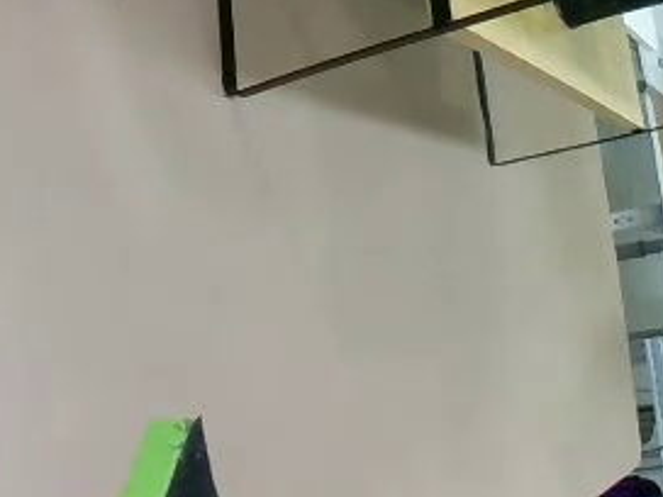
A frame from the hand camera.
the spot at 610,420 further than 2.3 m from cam Nope.
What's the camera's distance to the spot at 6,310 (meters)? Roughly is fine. 0.39
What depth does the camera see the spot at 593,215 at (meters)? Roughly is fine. 1.12
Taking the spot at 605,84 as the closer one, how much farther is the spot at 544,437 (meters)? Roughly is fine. 0.18
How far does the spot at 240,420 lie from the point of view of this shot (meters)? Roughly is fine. 0.51
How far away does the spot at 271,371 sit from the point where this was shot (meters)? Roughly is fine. 0.54
